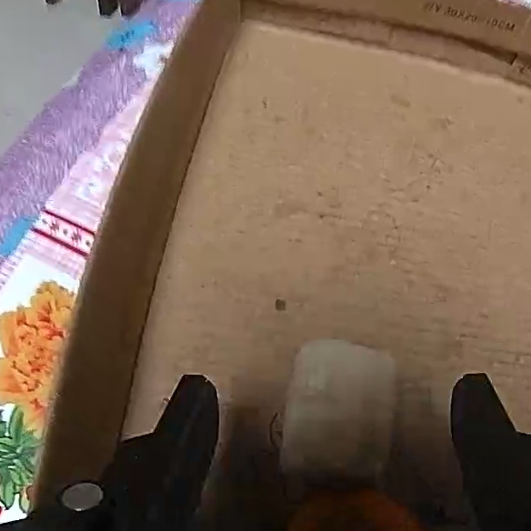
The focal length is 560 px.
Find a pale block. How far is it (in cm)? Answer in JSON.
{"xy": [341, 407], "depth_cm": 12.8}
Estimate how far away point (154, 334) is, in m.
0.156
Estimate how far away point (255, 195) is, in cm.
18.6
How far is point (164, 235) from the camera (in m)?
0.170
